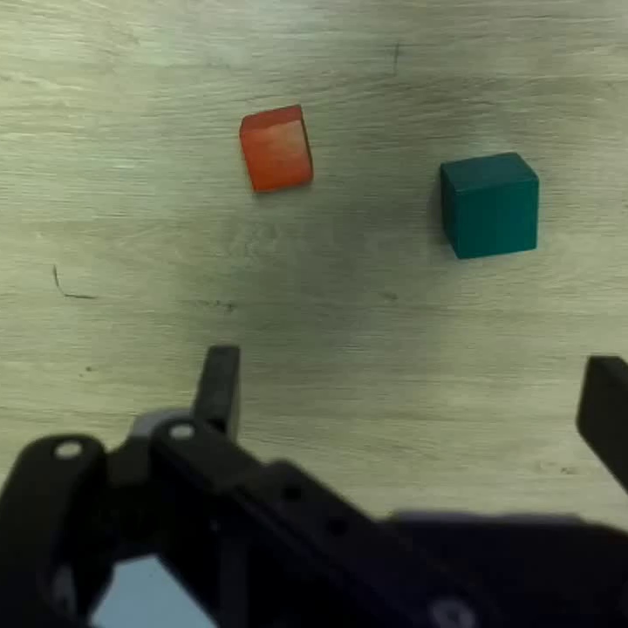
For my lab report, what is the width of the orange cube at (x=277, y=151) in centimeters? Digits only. 4
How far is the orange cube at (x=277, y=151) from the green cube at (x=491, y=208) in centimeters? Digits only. 14
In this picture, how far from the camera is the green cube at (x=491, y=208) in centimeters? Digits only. 39
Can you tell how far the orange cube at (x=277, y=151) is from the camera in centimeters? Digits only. 40
